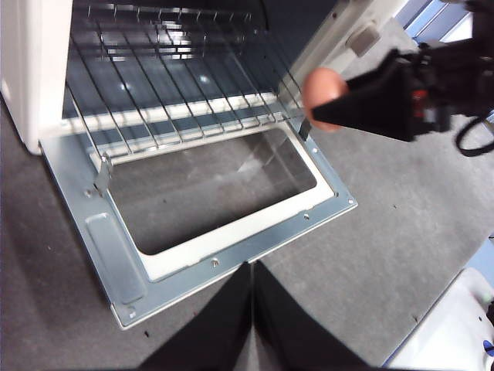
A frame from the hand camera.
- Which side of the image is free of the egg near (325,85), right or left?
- Left.
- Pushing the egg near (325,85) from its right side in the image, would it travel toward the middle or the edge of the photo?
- The middle.
